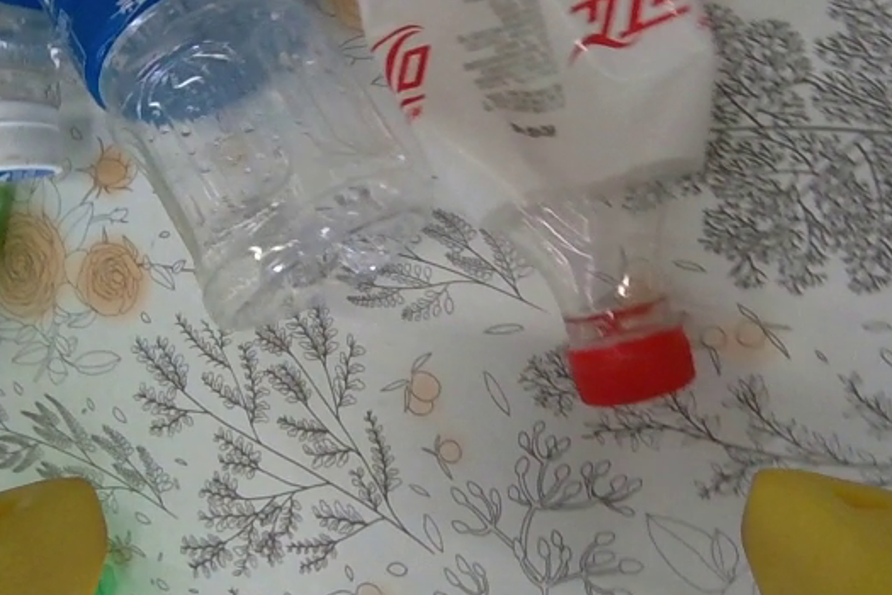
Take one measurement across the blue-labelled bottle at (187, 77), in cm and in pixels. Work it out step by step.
Physical size ≈ 6.2 cm
Edge pixels: (111, 120), (315, 8)
Size in the image = √((315 − 111)² + (120 − 8)²) = 233 px
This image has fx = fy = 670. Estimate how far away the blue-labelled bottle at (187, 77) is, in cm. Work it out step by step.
Depth = focal length × physical size ÷ size in the image = 670 × 6.2 ÷ 233 = 17.8 cm
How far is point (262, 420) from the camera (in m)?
0.22
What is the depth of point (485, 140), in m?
0.16
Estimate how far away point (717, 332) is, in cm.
17.4
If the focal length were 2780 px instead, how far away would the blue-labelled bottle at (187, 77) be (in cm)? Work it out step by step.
Depth = focal length × physical size ÷ size in the image = 2780 × 6.2 ÷ 233 = 74.0 cm
